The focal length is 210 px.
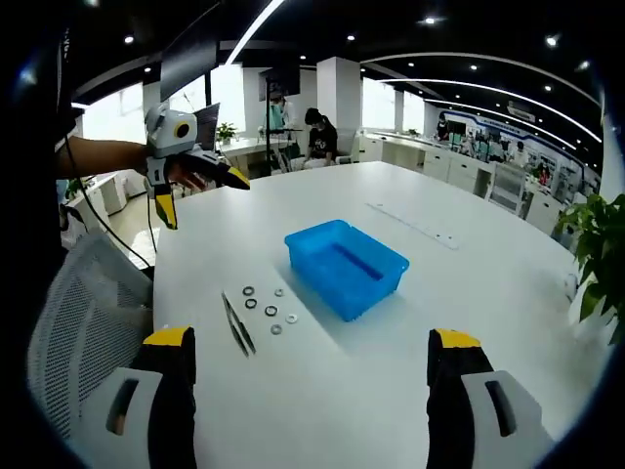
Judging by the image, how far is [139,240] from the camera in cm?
173.3

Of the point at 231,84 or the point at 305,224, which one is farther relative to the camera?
the point at 231,84

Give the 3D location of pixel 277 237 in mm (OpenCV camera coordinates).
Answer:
(-78, -2, 434)

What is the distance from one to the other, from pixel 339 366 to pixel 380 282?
0.371 ft

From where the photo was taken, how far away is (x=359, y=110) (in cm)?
390.4

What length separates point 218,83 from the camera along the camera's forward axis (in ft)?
9.350

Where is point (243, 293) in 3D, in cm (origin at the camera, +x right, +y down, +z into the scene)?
(-10.9, 8.4, 29.6)

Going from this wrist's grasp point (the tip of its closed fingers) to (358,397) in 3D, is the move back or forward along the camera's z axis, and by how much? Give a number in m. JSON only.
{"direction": "forward", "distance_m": 0.042}

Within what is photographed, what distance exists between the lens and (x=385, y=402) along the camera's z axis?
6.22 inches

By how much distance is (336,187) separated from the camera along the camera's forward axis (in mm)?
722

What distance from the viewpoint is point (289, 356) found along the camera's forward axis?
21.3 cm

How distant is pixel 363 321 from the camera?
0.839 feet

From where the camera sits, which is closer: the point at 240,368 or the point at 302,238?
the point at 240,368

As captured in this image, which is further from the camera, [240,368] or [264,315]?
[264,315]

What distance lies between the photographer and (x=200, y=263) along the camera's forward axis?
1.162 ft

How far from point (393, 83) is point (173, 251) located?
6260 millimetres

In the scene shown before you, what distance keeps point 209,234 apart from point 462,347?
0.497 metres

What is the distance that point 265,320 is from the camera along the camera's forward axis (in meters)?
0.256

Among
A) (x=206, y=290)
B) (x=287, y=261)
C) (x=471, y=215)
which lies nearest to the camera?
(x=206, y=290)

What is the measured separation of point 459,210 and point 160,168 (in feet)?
2.620

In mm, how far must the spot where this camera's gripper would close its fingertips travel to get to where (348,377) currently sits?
115

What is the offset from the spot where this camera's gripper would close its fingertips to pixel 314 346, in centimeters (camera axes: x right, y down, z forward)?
(-0.4, 6.8, 10.0)

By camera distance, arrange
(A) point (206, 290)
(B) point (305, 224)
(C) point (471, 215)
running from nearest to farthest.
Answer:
(A) point (206, 290)
(B) point (305, 224)
(C) point (471, 215)

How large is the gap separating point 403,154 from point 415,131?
261.5 cm

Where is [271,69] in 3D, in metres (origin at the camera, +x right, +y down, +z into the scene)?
(-0.401, -1.592, 1.432)

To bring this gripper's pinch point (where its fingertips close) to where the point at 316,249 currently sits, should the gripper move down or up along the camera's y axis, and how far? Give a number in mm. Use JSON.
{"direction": "up", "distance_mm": 42}

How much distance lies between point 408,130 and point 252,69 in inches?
166.67
